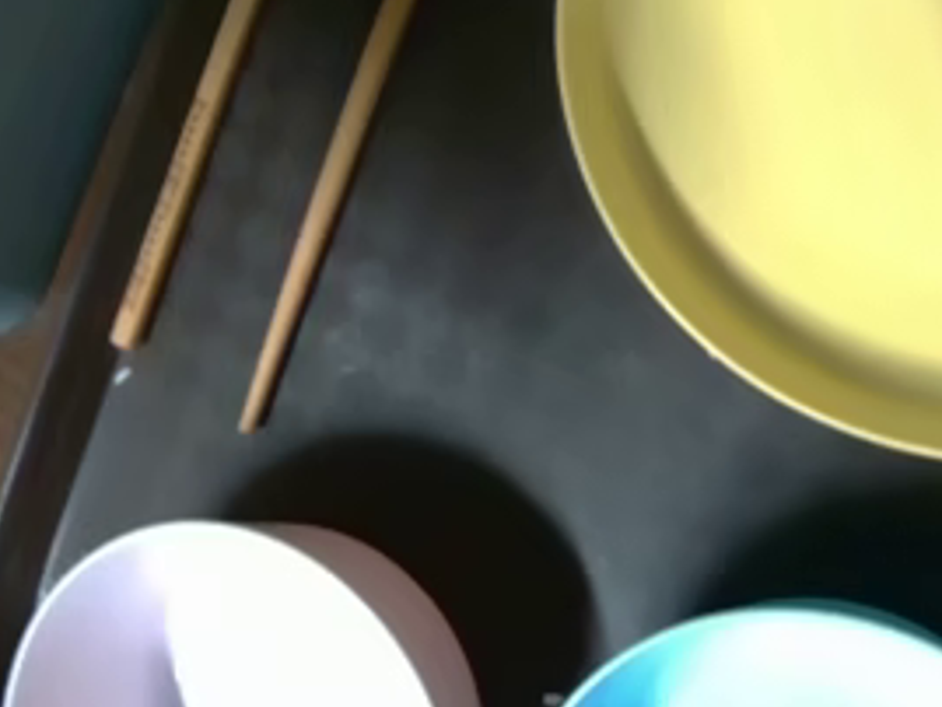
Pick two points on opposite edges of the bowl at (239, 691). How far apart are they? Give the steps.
Real size ≈ 11.1 cm
Edge pixels: (12, 673), (467, 673)
Apparent size = 467 - 12 = 455 px
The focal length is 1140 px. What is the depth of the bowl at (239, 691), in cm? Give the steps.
Depth = focal length * real size / apparent size = 1140 * 11.1 / 455 = 27.8 cm
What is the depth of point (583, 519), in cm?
27.4
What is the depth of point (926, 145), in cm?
24.9
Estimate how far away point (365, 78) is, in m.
0.297
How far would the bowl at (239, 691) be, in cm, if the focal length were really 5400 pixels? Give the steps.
Depth = focal length * real size / apparent size = 5400 * 11.1 / 455 = 131.7 cm
